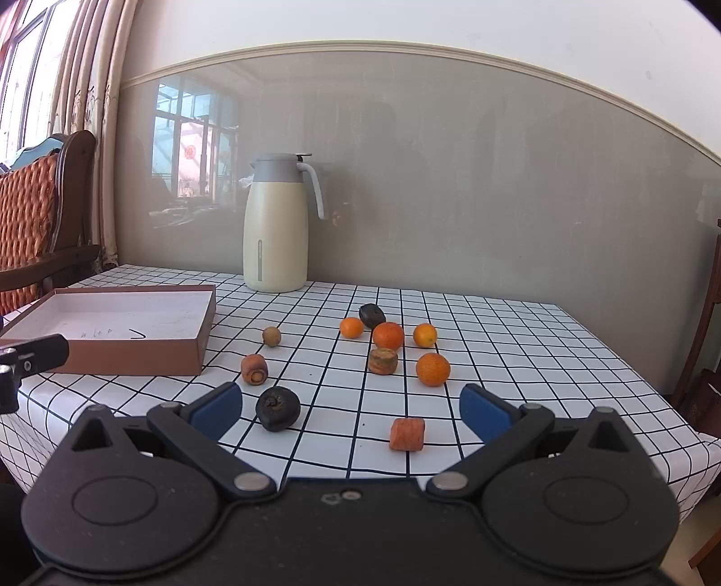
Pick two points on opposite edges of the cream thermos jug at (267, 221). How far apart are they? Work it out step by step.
Actual size ≈ 12.6 cm
Opposite edges: (244, 220), (308, 224)
Size in pixels = sqrt((308 - 244)^2 + (224 - 220)^2) = 64 px
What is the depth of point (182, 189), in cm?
74.8
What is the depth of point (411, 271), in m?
0.740
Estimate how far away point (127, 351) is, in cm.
31.8
